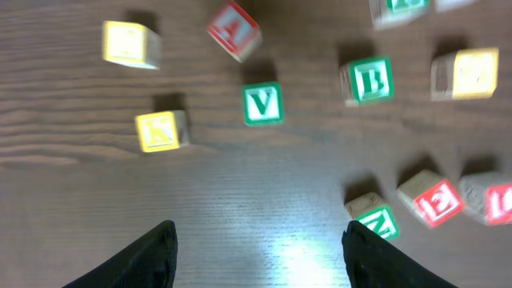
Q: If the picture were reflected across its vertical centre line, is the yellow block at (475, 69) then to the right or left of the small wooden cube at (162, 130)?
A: left
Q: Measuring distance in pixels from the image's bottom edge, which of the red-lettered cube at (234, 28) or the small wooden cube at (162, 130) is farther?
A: the red-lettered cube
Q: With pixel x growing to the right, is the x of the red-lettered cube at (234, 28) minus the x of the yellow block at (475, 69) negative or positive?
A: negative
